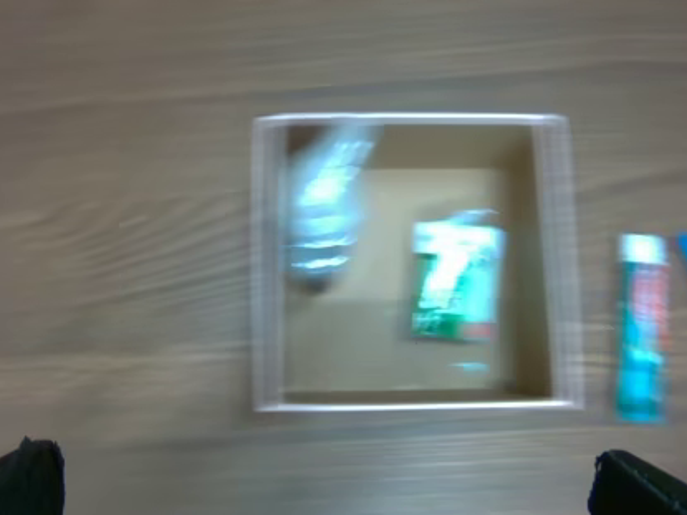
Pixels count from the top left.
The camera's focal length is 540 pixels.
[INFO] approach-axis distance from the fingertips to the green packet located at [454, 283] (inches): 11.5
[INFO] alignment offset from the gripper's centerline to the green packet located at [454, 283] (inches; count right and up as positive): [+3.6, -4.3]
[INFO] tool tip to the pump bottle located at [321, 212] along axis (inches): 8.6
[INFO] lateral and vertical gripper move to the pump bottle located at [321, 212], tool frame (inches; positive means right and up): [-0.2, -1.1]
